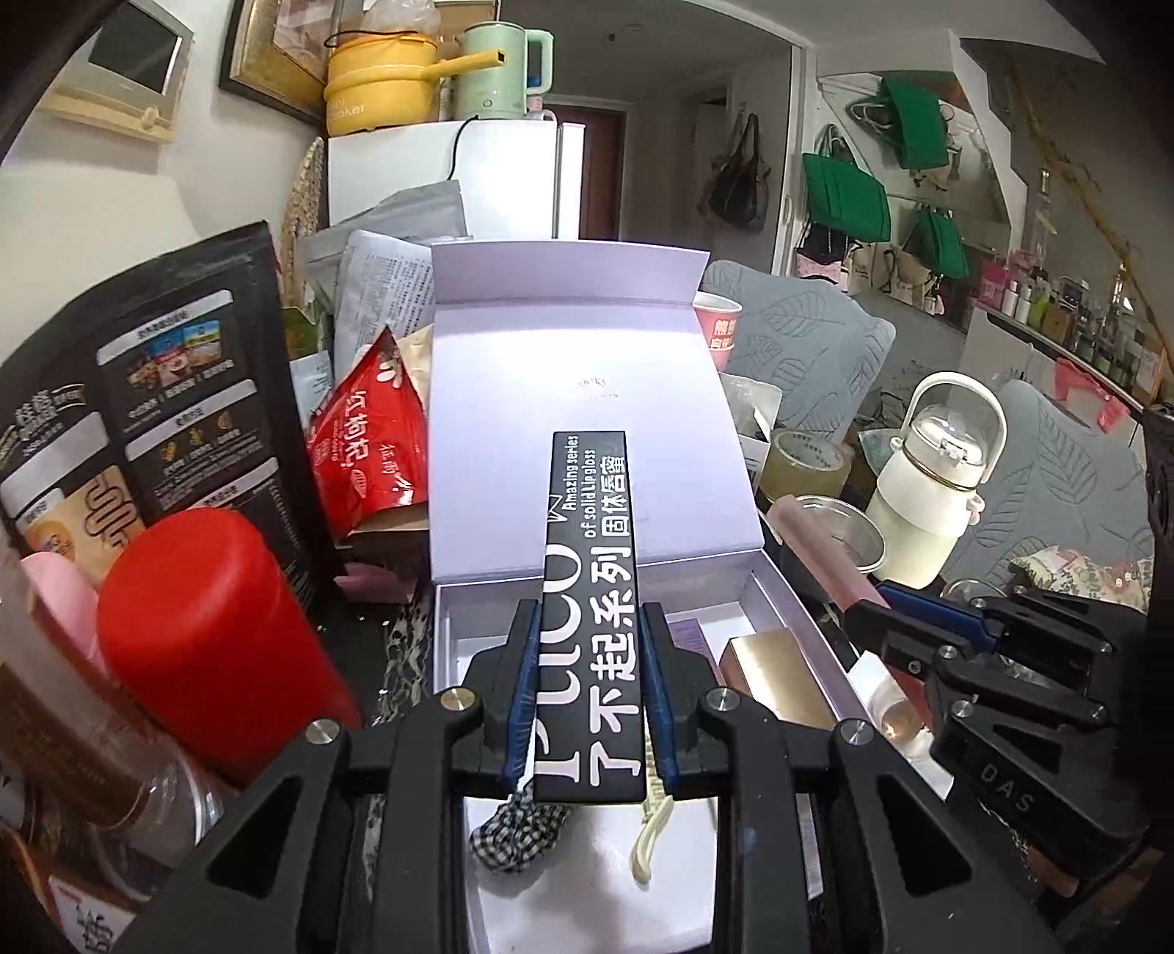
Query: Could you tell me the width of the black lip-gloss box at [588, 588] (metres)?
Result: 0.024
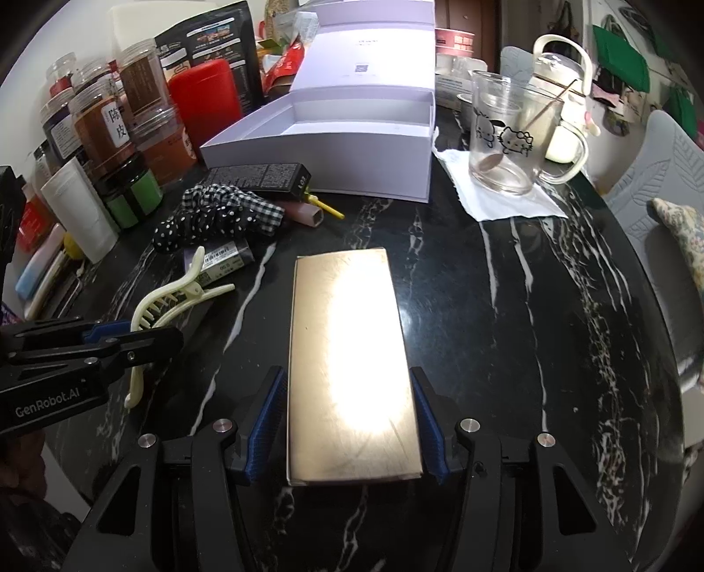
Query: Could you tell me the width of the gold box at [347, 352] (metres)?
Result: 0.044
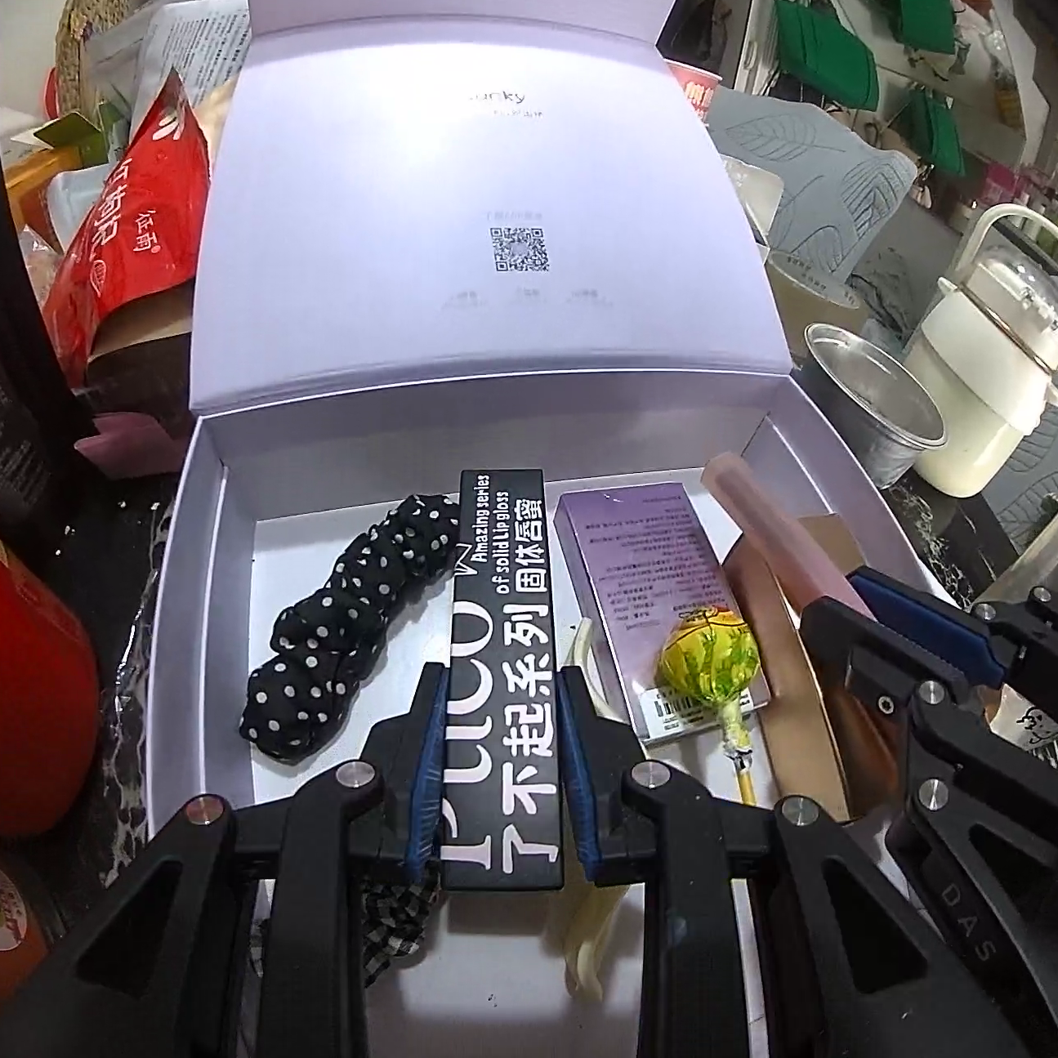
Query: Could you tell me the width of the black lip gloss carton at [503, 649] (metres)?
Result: 0.023
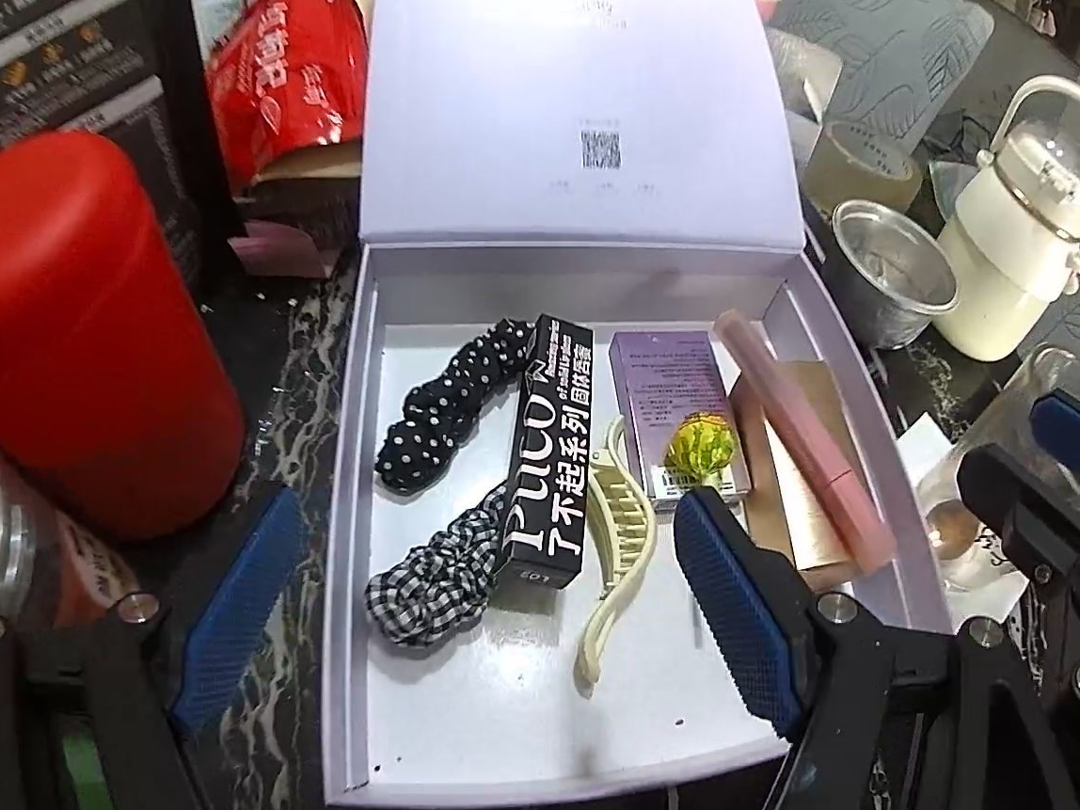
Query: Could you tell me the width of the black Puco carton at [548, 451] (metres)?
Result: 0.029
